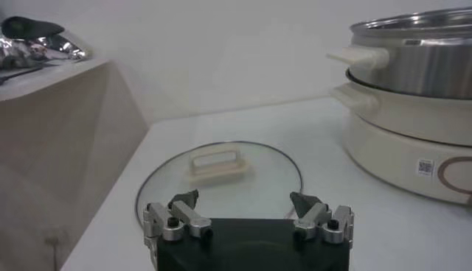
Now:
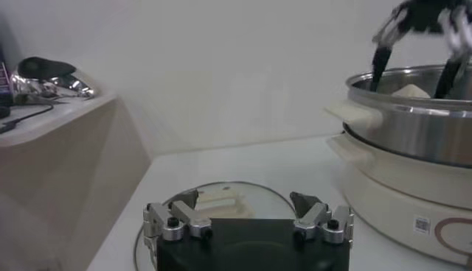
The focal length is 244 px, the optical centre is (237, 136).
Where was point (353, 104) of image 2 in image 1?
[358, 47]
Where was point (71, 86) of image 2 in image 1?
[62, 48]
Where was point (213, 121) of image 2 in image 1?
[211, 84]
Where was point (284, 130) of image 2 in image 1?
[283, 93]
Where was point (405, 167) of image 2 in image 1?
[410, 108]
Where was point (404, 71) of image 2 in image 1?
[411, 18]
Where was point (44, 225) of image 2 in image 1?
[47, 195]
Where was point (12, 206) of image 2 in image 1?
[13, 177]
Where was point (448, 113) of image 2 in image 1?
[461, 40]
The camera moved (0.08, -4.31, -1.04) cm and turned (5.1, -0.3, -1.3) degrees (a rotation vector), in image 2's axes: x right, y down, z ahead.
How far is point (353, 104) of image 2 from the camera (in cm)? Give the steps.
Same point in image 1: (358, 47)
Lens distortion: small
Corrected for the turn = (358, 47) rotated by (-5.1, 0.3, 1.3) degrees = (358, 73)
Parallax in y = 73 − 104 = -31 px
Pixels from centre = 73 − 136 = -63 px
Depth = (focal length × move down − pixels from centre × move ahead) ÷ parallax = (244 × (-4.31) − (-63) × (-1.04)) ÷ (-31) = (-1051.64 − 65.52) ÷ (-31) = -1117.16 ÷ (-31) = 36.0 cm
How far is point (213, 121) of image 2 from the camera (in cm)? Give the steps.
Same point in image 1: (211, 84)
Lens distortion: small
Corrected for the turn = (211, 84) rotated by (-5.1, 0.3, 1.3) degrees = (214, 106)
Parallax in y = 106 − 121 = -15 px
Pixels from centre = 106 − 136 = -30 px
Depth = (focal length × move down − pixels from centre × move ahead) ÷ parallax = (244 × (-4.31) − (-30) × (-1.04)) ÷ (-15) = (-1051.64 − 31.2) ÷ (-15) = -1082.84 ÷ (-15) = 72.2 cm
